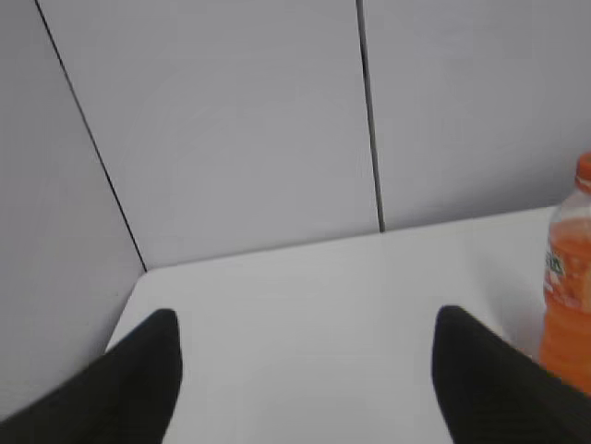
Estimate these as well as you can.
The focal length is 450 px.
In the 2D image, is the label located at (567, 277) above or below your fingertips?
The label located at (567, 277) appears above the fingertips in the 2D image.
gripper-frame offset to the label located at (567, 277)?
In the tool frame, the offset from the fingertips to the label located at (567, 277) is 0.22 meters to the right, 0.11 meters down and 0.23 meters forward.
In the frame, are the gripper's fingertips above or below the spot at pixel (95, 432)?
The gripper's fingertips appear above the spot at pixel (95, 432) in the frame.
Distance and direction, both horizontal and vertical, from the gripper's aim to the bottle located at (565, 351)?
The gripper is lined up with the bottle located at (565, 351) once it moves 0.23 meters to the right and 0.19 meters down.
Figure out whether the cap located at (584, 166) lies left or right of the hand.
The side of the gripper that the cap located at (584, 166) is on is the right.
